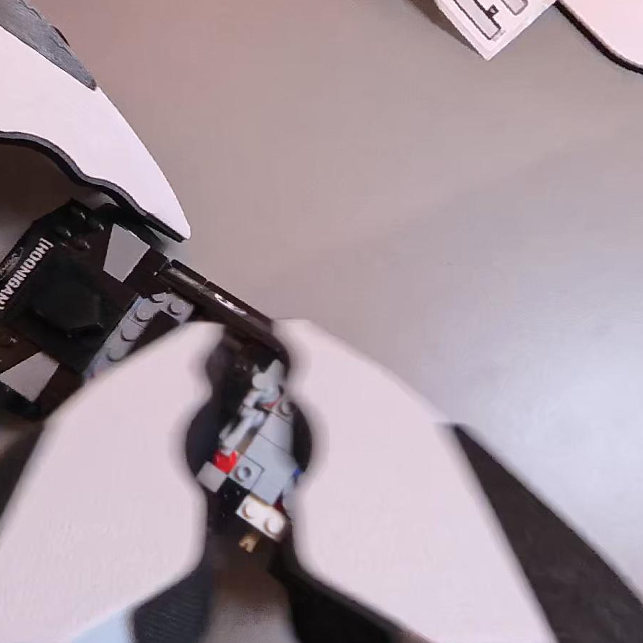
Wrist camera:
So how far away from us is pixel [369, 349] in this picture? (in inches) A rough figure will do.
8in
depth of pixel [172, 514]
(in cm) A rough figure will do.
7cm
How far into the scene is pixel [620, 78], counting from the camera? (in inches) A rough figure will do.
10in
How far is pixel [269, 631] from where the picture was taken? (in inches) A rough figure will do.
7in
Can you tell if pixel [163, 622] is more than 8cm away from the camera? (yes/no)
No
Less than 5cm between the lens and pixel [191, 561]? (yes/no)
No
